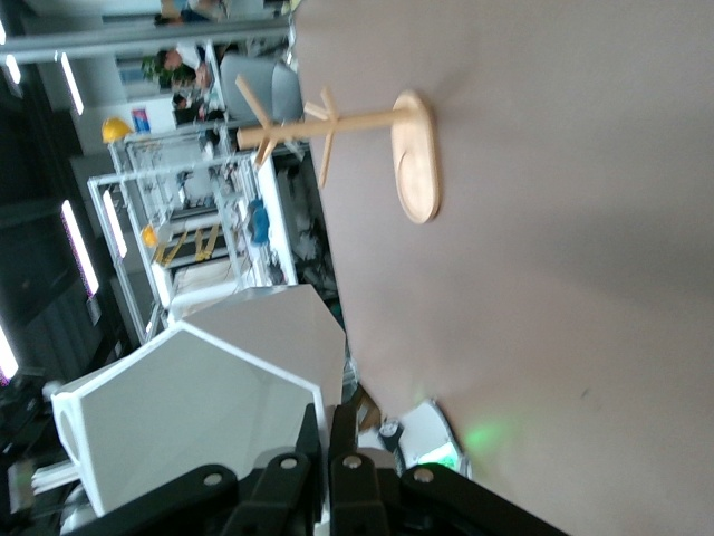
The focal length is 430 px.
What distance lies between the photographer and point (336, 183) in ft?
4.195

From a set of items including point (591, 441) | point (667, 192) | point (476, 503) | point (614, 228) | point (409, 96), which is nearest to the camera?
point (476, 503)

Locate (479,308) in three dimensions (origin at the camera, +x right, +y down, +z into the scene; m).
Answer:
(0.193, 0.063, 0.698)

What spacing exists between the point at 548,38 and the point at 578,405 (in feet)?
1.397

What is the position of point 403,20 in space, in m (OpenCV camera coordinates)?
(0.070, -0.404, 0.695)

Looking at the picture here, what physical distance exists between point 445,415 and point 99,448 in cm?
87.9

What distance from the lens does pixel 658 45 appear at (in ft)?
1.123

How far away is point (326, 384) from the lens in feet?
0.476

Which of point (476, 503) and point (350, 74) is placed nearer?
point (476, 503)

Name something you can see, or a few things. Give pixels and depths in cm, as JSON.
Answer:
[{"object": "cup", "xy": [201, 414], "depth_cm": 18.1}]

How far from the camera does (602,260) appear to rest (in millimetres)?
445

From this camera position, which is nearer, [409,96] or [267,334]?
[267,334]

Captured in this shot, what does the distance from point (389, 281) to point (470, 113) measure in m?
0.530

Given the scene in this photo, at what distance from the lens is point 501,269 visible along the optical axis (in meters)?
0.615

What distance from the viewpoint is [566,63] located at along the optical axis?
427 mm

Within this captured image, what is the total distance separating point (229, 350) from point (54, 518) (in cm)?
32.2

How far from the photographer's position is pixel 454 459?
2.917ft

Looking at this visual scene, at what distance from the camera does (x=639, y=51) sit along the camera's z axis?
14.04 inches
